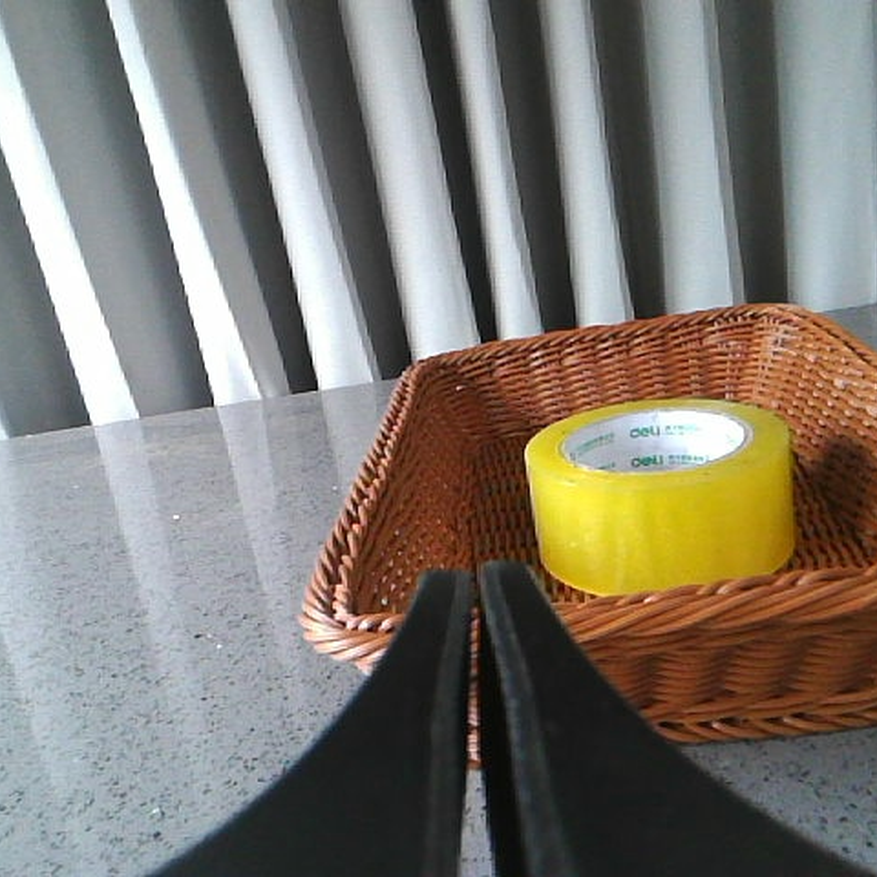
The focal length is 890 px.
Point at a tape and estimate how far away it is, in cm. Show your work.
Location: (660, 494)
Edge pixels: (534, 511), (789, 476)
Apparent size = sqrt((789 - 534)**2 + (511 - 476)**2) = 257 px
True size ~ 10.3 cm
Depth = focal length * true size / apparent size = 890 * 10.3 / 257 = 35.7 cm
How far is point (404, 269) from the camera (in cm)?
76.9
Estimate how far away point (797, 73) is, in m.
0.714
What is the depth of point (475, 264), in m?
0.774
